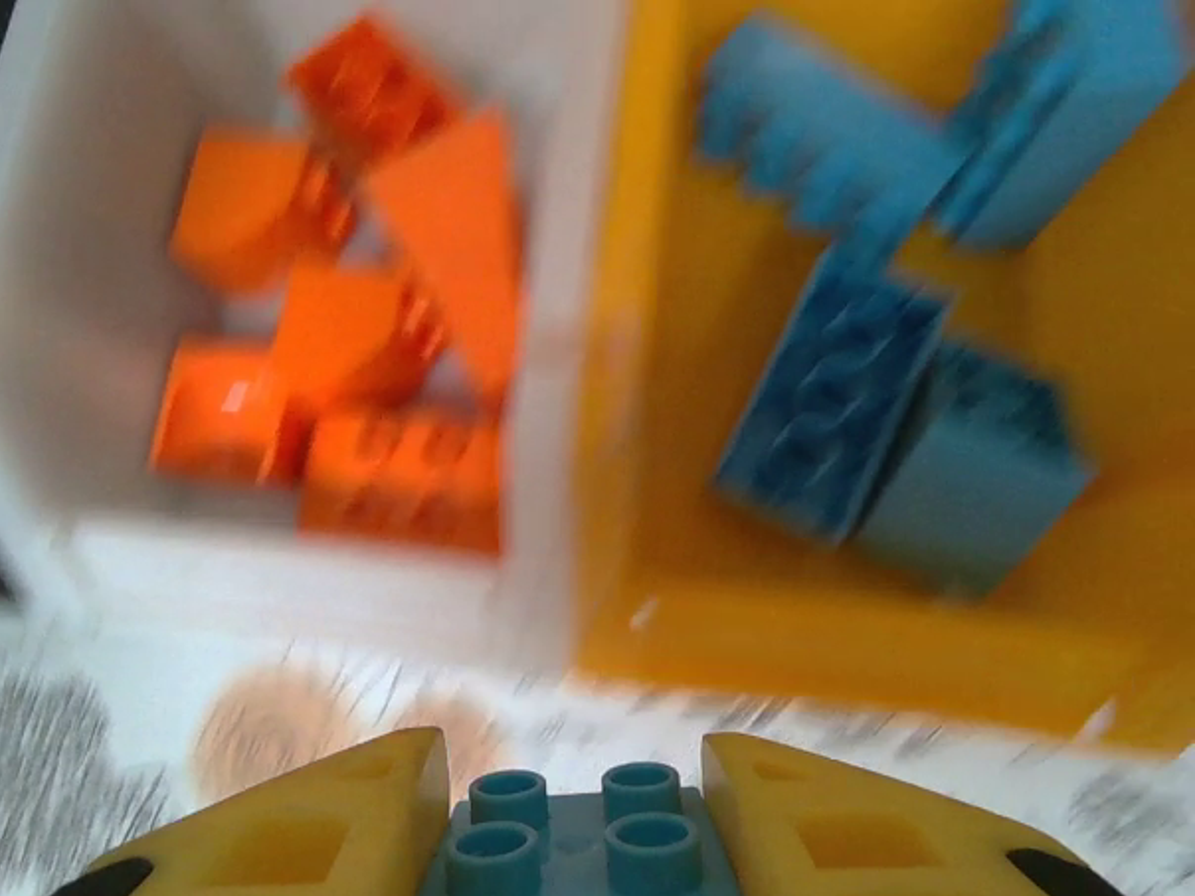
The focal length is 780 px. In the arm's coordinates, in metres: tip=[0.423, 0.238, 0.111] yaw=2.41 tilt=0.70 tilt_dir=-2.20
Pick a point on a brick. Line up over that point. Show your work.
Brick: at (580, 875)
Where the gripper would land: (577, 768)
Error right in the picture ≈ 0.002 m
Error up in the picture ≈ -0.008 m
Picture right, in the arm's axes = (cos(yaw), sin(yaw)) = (cos(2.41), sin(2.41)) = (-0.744, 0.668)
Picture up, in the arm's axes = (-sin(yaw), cos(yaw)) = (-0.668, -0.744)
Move = error right × picture right + error up × picture up = 0.002 × (-0.744, 0.668) + (-0.008) × (-0.668, -0.744) = (0.004, 0.007) m
Target = tip + move = (0.423, 0.238) + (0.004, 0.007) = (0.427, 0.245) m
Length of the move = √(0.004² + 0.007²) = 0.008 m
Lined up before the move (within 0.02 m)? 0.008 < 0.02, so yes
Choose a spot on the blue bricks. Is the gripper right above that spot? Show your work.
Blue bricks: at (879, 406)
Where the gripper would land: (577, 768)
Error right in the picture ≈ 0.062 m
Error up in the picture ≈ 0.067 m
Picture right, in the arm's axes = (cos(yaw), sin(yaw)) = (cos(2.41), sin(2.41)) = (-0.744, 0.668)
Picture up, in the arm's axes = (-sin(yaw), cos(yaw)) = (-0.668, -0.744)
Move = error right × picture right + error up × picture up = 0.062 × (-0.744, 0.668) + 0.067 × (-0.668, -0.744) = (-0.091, -0.008) m
Target = tip + move = (0.423, 0.238) + (-0.091, -0.008) = (0.332, 0.230) m
Length of the move = √((-0.091)² + (-0.008)²) = 0.091 m
Lined up (within 0.02 m)? 0.091 ≥ 0.02, so no
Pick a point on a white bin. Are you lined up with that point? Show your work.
White bin: at (325, 576)
Where the gripper would land: (577, 768)
Error right in the picture ≈ -0.056 m
Error up in the picture ≈ 0.032 m
Picture right, in the arm's axes = (cos(yaw), sin(yaw)) = (cos(2.41), sin(2.41)) = (-0.744, 0.668)
Picture up, in the arm's axes = (-sin(yaw), cos(yaw)) = (-0.668, -0.744)
Move = error right × picture right + error up × picture up = -0.056 × (-0.744, 0.668) + 0.032 × (-0.668, -0.744) = (0.020, -0.061) m
Target = tip + move = (0.423, 0.238) + (0.020, -0.061) = (0.443, 0.177) m
Length of the move = √(0.020² + (-0.061)²) = 0.064 m
Lined up (within 0.02 m)? 0.064 ≥ 0.02, so no
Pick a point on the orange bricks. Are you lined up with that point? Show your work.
Orange bricks: at (345, 337)
Where the gripper would land: (577, 768)
Error right in the picture ≈ -0.058 m
Error up in the picture ≈ 0.088 m
Picture right, in the arm's axes = (cos(yaw), sin(yaw)) = (cos(2.41), sin(2.41)) = (-0.744, 0.668)
Picture up, in the arm's axes = (-sin(yaw), cos(yaw)) = (-0.668, -0.744)
Move = error right × picture right + error up × picture up = -0.058 × (-0.744, 0.668) + 0.088 × (-0.668, -0.744) = (-0.016, -0.104) m
Target = tip + move = (0.423, 0.238) + (-0.016, -0.104) = (0.407, 0.134) m
Length of the move = √((-0.016)² + (-0.104)²) = 0.105 m
Lined up (within 0.02 m)? 0.105 ≥ 0.02, so no
